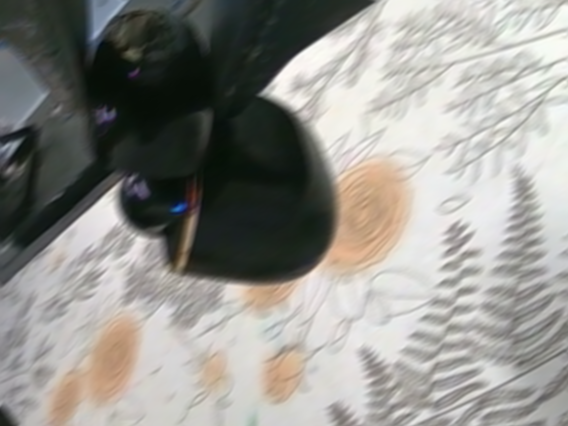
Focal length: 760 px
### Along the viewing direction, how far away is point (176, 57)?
13 centimeters

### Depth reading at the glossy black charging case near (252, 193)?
13 centimeters

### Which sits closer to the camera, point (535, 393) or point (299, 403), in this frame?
point (535, 393)

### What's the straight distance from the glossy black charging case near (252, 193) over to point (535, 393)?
10 centimeters

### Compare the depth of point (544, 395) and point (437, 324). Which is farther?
point (437, 324)

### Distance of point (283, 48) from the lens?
11 centimeters

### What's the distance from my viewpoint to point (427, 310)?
22 centimeters

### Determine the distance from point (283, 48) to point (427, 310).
13 centimeters

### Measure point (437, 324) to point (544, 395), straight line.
4 centimeters

